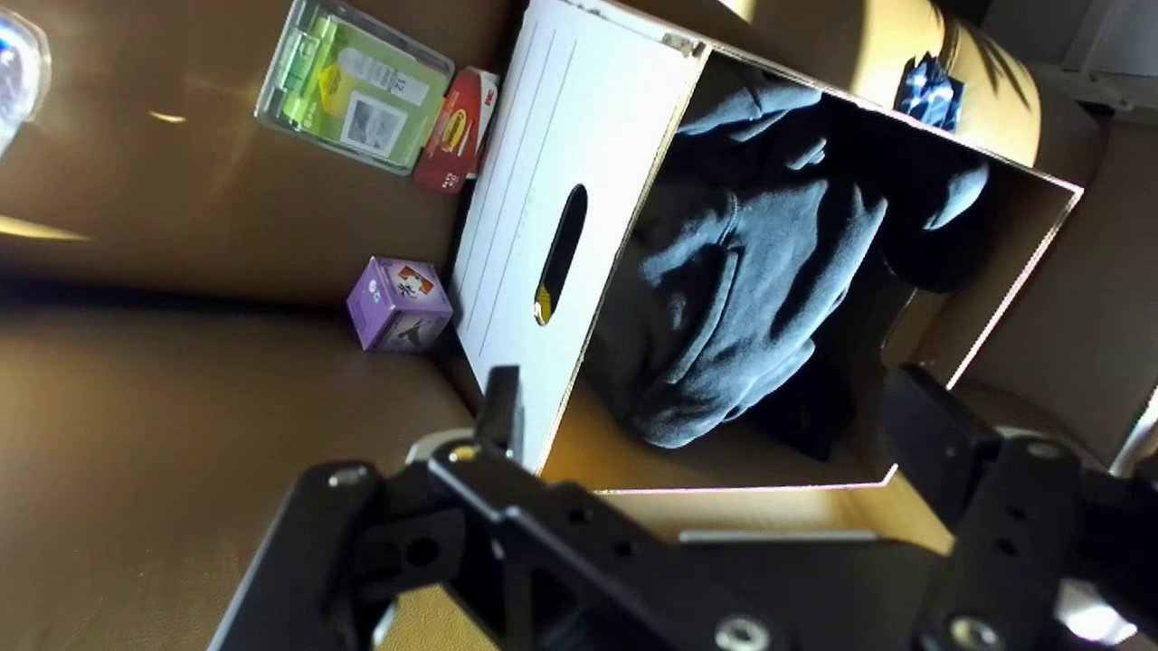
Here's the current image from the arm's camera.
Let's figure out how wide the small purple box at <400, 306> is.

About 95 millimeters

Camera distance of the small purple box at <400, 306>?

About 561 millimeters

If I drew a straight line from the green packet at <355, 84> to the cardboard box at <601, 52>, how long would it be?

About 190 millimeters

